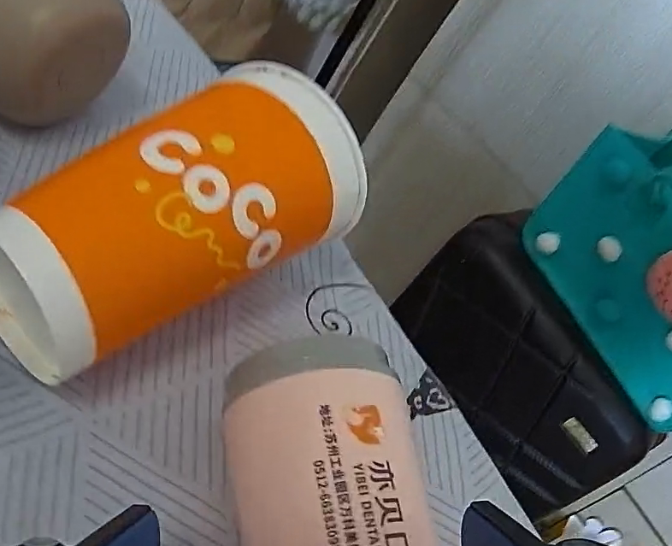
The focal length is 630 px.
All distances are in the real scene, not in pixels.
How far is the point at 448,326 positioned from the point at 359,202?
54.1 centimetres

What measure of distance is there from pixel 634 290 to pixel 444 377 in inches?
10.77

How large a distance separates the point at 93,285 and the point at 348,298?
14.7 cm

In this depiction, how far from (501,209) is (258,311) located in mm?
705

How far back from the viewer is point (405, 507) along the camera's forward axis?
17.3 cm

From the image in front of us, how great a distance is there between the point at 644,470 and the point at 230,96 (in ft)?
2.87

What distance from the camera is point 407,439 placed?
0.629 ft

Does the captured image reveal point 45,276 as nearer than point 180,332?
Yes

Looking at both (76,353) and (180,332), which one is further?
(180,332)

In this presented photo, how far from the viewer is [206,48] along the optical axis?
103.4 centimetres

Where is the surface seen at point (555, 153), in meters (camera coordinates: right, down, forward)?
(0.300, -0.171, 0.833)

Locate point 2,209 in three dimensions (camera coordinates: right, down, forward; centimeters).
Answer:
(-10.3, -2.3, 17.9)

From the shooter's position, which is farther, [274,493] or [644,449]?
[644,449]

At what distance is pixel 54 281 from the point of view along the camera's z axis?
168mm

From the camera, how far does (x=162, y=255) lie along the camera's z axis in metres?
0.19

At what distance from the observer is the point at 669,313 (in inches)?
22.41

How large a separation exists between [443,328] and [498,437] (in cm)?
15.2

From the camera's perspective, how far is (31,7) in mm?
231

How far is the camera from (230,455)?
19.4 cm

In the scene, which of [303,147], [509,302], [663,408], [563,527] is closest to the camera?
[303,147]

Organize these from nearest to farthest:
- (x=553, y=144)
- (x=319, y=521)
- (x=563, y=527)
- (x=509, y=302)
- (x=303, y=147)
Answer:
(x=319, y=521)
(x=303, y=147)
(x=509, y=302)
(x=553, y=144)
(x=563, y=527)

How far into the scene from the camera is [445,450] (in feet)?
0.89

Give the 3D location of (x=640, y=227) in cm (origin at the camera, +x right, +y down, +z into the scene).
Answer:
(30.7, -5.4, 59.2)
